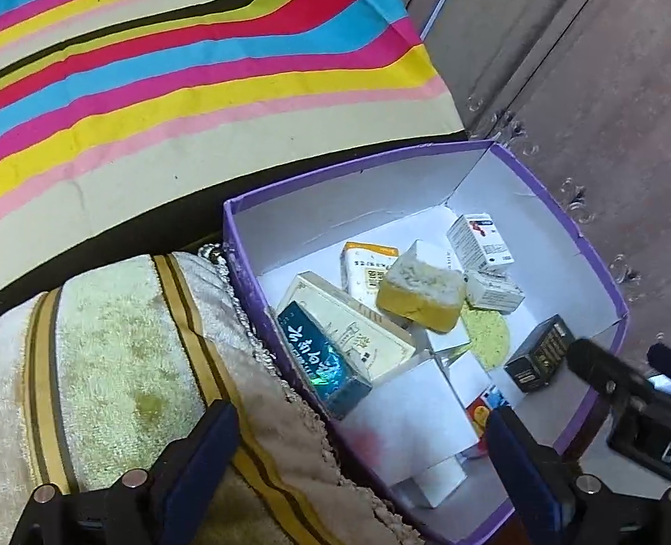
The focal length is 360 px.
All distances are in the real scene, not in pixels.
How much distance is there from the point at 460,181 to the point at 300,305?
269 mm

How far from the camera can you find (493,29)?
2.279 feet

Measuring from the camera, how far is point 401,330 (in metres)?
0.252

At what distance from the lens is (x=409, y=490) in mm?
223

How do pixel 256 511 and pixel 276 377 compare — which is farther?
pixel 276 377

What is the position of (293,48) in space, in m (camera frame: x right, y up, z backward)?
(-0.052, 0.259, -0.352)

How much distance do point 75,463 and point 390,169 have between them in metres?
0.284

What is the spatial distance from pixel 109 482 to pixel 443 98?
1.424 ft

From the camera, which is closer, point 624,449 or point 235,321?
point 624,449

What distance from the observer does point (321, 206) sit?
0.274 metres

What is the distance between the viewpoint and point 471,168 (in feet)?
1.231

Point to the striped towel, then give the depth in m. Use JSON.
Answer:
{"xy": [107, 360], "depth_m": 0.104}

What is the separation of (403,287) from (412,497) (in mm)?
161

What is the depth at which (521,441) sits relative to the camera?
0.256 ft

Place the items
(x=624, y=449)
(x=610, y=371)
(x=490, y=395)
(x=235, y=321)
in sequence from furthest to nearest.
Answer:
(x=490, y=395), (x=235, y=321), (x=610, y=371), (x=624, y=449)

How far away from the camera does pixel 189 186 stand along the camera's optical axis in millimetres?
210

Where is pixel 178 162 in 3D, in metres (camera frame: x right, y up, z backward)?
(-0.107, 0.076, -0.218)

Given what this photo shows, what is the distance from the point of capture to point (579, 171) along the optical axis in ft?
2.476
